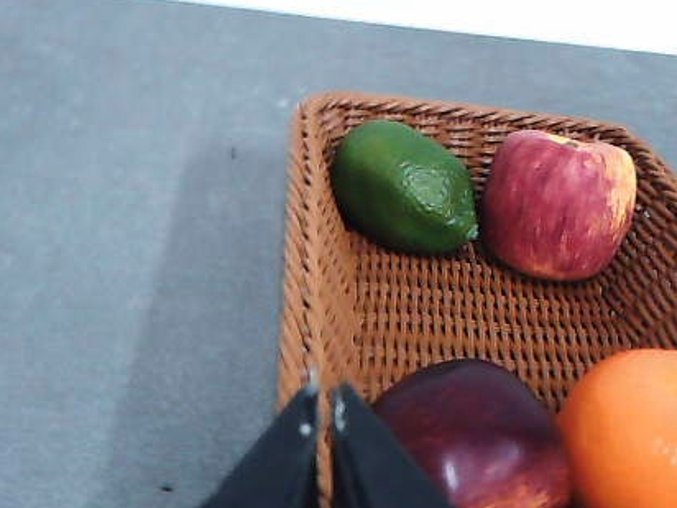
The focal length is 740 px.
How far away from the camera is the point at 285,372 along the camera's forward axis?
9.20 inches

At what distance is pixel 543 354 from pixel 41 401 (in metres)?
0.212

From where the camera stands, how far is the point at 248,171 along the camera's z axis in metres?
0.456

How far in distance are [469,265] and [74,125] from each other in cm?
26.9

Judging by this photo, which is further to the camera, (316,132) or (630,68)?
(630,68)

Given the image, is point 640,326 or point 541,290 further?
point 541,290

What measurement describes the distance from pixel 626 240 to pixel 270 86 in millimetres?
296

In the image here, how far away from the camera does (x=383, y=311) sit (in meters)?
0.345

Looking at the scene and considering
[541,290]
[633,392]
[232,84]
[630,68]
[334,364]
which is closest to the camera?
[633,392]

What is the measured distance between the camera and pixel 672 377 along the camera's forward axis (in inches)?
9.68

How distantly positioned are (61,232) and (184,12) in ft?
1.186

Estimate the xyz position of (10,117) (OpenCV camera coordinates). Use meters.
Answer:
(-0.210, -0.087, 0.475)

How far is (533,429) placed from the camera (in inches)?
8.78

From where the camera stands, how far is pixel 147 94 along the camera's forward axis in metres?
0.528

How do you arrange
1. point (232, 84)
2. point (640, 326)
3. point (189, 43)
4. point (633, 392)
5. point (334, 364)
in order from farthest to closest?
point (189, 43)
point (232, 84)
point (640, 326)
point (334, 364)
point (633, 392)

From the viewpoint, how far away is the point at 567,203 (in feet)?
1.116

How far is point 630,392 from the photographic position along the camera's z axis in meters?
0.242

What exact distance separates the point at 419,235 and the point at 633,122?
12.53 inches

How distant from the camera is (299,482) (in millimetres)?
95

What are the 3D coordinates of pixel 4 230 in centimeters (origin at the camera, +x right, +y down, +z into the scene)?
(-17.0, -1.2, 37.9)

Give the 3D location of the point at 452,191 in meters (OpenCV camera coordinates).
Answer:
(0.055, -0.030, 0.359)

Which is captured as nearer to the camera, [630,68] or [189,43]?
[189,43]
